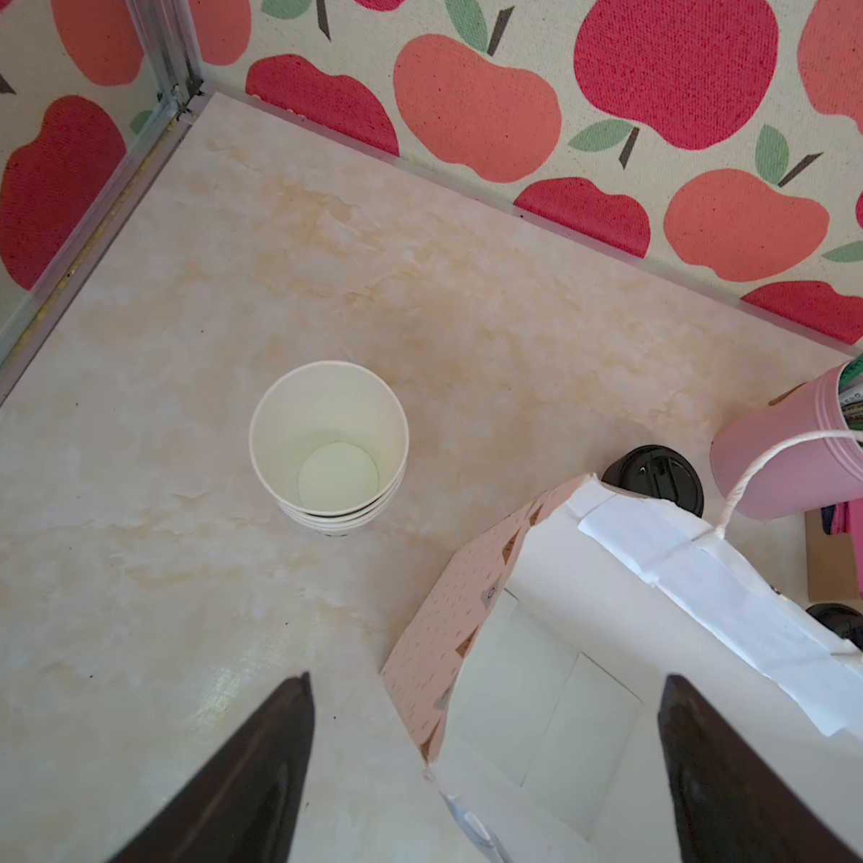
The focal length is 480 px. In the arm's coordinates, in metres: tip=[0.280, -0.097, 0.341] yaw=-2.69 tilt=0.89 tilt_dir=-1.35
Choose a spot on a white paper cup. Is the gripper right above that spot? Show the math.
White paper cup: pixel (330, 426)
Where the gripper would land: (375, 650)
Offset right in the picture ~ -0.049 m
Offset up in the picture ~ 0.143 m
Picture right, in the arm's axes = (cos(yaw), sin(yaw)) = (cos(-2.69), sin(-2.69)) = (-0.900, -0.436)
Picture up, in the arm's axes = (-sin(yaw), cos(yaw)) = (0.436, -0.900)
Move = offset right * picture right + offset up * picture up = -0.049 * (-0.900, -0.436) + 0.143 * (0.436, -0.900) = (0.106, -0.107) m
Goal = tip + move = (0.280, -0.097) + (0.106, -0.107) = (0.386, -0.204) m
Distance to move = sqrt(0.106**2 + (-0.107)**2) = 0.151 m
Lined up (within 0.02 m)? 0.151 >= 0.02, so no
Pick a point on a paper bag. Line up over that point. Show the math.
Paper bag: pixel (541, 711)
Where the gripper would land: (375, 650)
Offset right in the picture ~ 0.139 m
Offset up in the picture ~ -0.045 m
Picture right, in the arm's axes = (cos(yaw), sin(yaw)) = (cos(-2.69), sin(-2.69)) = (-0.900, -0.436)
Picture up, in the arm's axes = (-sin(yaw), cos(yaw)) = (0.436, -0.900)
Move = offset right * picture right + offset up * picture up = 0.139 * (-0.900, -0.436) + (-0.045) * (0.436, -0.900) = (-0.145, -0.020) m
Goal = tip + move = (0.280, -0.097) + (-0.145, -0.020) = (0.135, -0.117) m
Distance to move = sqrt((-0.145)**2 + (-0.020)**2) = 0.146 m
Lined up before moving (within 0.02 m)? 0.146 >= 0.02, so no
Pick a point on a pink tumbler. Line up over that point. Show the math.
Pink tumbler: pixel (814, 475)
Where the gripper would land: (375, 650)
Offset right in the picture ~ 0.360 m
Offset up in the picture ~ 0.130 m
Picture right, in the arm's axes = (cos(yaw), sin(yaw)) = (cos(-2.69), sin(-2.69)) = (-0.900, -0.436)
Picture up, in the arm's axes = (-sin(yaw), cos(yaw)) = (0.436, -0.900)
Move = offset right * picture right + offset up * picture up = 0.360 * (-0.900, -0.436) + 0.130 * (0.436, -0.900) = (-0.267, -0.274) m
Goal = tip + move = (0.280, -0.097) + (-0.267, -0.274) = (0.013, -0.371) m
Distance to move = sqrt((-0.267)**2 + (-0.274)**2) = 0.383 m
Lined up before moving (within 0.02 m)? 0.383 >= 0.02, so no
